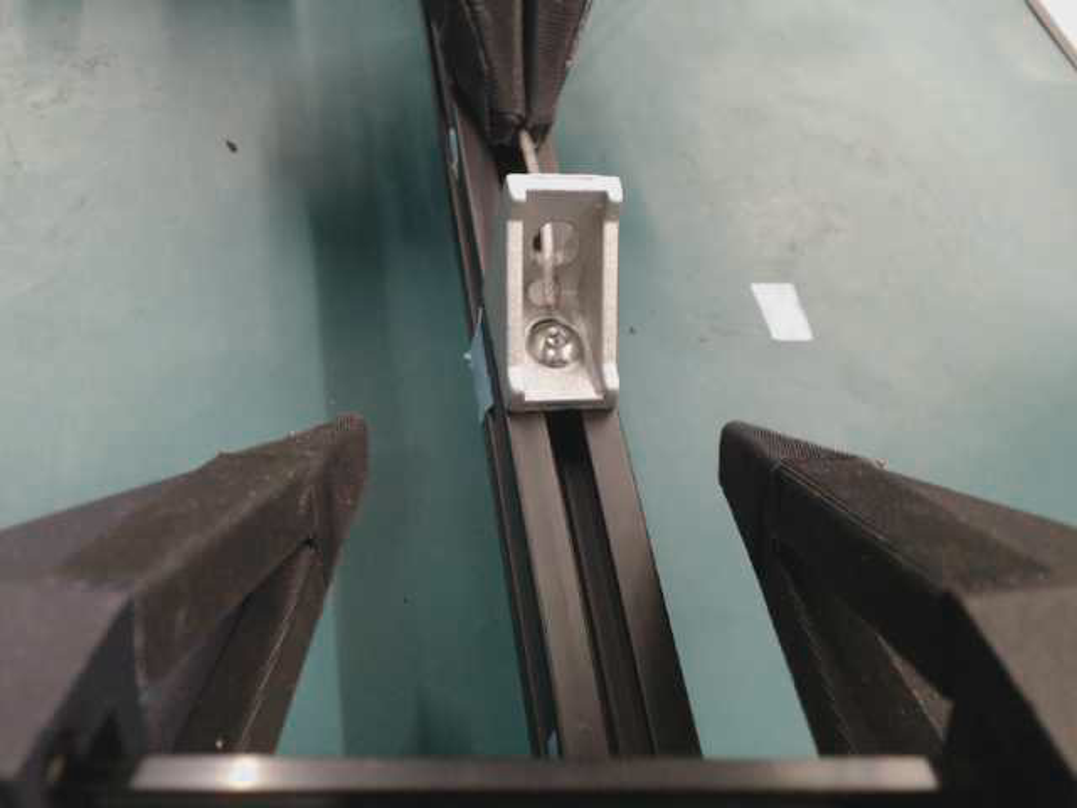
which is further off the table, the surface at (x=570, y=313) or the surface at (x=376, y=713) surface at (x=570, y=313)
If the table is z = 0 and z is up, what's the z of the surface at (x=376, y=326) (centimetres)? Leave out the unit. 0.0
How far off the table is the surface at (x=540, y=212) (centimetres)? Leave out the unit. 5.8
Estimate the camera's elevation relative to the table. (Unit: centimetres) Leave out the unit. 17.5
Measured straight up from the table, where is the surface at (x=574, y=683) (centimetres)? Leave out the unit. 3.7
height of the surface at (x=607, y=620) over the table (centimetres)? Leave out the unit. 3.3
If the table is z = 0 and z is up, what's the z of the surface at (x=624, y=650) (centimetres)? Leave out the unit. 3.5
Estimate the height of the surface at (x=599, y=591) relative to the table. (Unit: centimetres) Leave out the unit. 3.2
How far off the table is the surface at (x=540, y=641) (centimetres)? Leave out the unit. 3.3
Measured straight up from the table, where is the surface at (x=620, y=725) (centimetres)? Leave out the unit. 3.5
